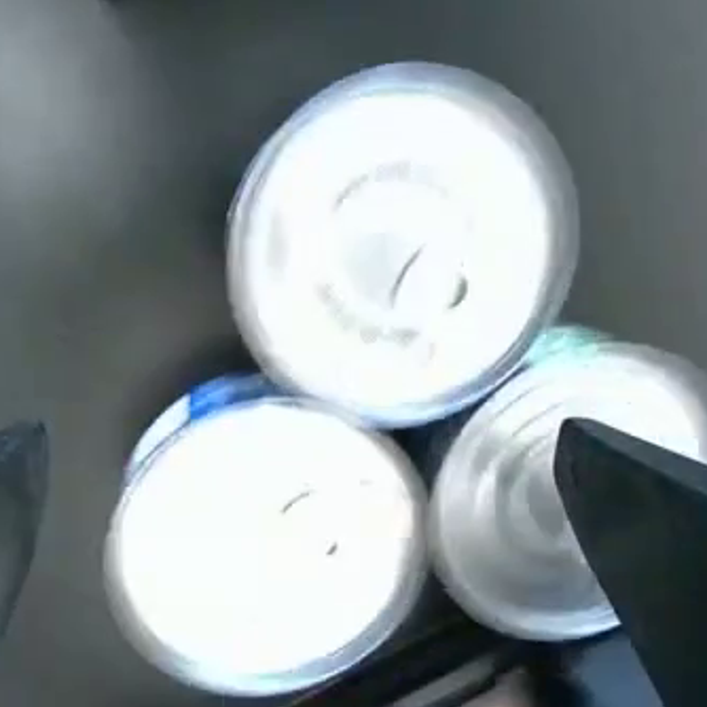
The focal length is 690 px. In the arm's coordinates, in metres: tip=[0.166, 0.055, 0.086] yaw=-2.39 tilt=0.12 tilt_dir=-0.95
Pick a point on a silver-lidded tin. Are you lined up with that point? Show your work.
Silver-lidded tin: at (407, 219)
Spot straight below the gripper: (295, 351)
Offset right in the picture ~ 0.028 m
Offset up in the picture ~ 0.034 m
Picture right, in the arm's axes = (cos(yaw), sin(yaw)) = (cos(-2.39), sin(-2.39)) = (-0.731, -0.683)
Picture up, in the arm's axes = (-sin(yaw), cos(yaw)) = (0.683, -0.731)
Move = offset right * picture right + offset up * picture up = 0.028 * (-0.731, -0.683) + 0.034 * (0.683, -0.731) = (0.003, -0.044) m
New position = tip + move = (0.166, 0.055) + (0.003, -0.044) = (0.169, 0.011) m
Distance to move = sqrt(0.003**2 + (-0.044)**2) = 0.044 m
Lined up (within 0.02 m)? 0.044 >= 0.02, so no
